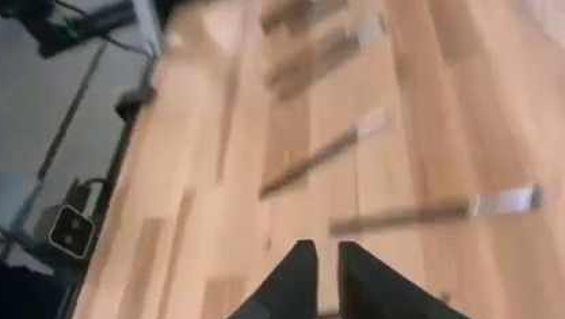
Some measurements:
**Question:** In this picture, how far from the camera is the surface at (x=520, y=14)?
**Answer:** 396 millimetres

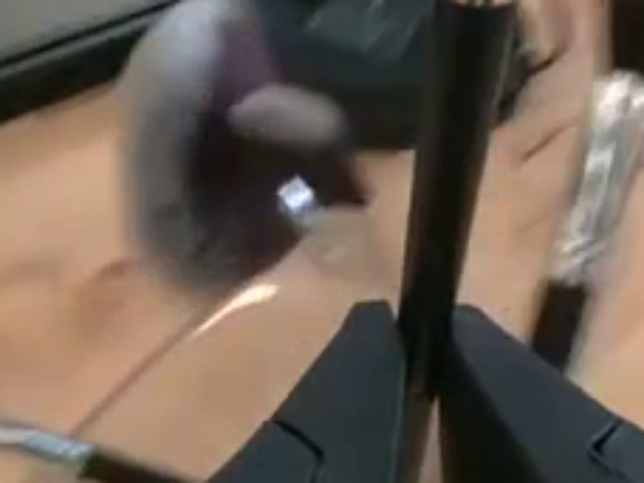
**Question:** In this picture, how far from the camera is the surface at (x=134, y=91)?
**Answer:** 161 millimetres

